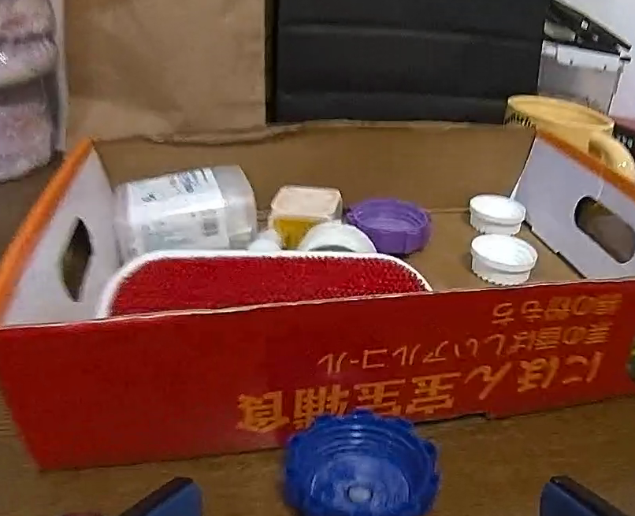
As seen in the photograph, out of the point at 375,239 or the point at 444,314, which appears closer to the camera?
the point at 444,314

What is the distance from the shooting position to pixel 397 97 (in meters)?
0.538

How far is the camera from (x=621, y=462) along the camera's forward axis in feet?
0.700

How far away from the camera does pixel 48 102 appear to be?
1.798 feet

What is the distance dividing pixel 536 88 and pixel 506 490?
453mm

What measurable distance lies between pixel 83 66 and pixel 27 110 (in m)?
0.071

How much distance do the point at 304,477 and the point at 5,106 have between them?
1.595ft

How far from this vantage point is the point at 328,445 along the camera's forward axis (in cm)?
20.0

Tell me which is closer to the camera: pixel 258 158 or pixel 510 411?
pixel 510 411

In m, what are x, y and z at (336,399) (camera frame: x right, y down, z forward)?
(0.007, 0.052, 0.213)

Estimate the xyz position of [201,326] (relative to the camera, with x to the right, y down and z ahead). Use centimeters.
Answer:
(-3.7, 2.1, 18.5)

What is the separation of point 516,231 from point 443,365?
0.226m

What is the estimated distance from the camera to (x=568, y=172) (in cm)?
38.3

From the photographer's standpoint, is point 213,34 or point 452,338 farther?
point 213,34

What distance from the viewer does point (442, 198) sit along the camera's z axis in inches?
17.17

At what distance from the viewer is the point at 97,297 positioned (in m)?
0.299

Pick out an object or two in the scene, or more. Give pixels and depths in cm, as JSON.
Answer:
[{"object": "brown paper bag", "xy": [168, 12], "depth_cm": 51.9}, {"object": "purple lid", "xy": [388, 224], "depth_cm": 36.9}, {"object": "red cardboard box", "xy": [376, 366], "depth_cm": 20.8}, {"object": "blue ridged cap", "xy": [361, 488], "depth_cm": 18.6}]

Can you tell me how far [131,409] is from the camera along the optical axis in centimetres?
19.8
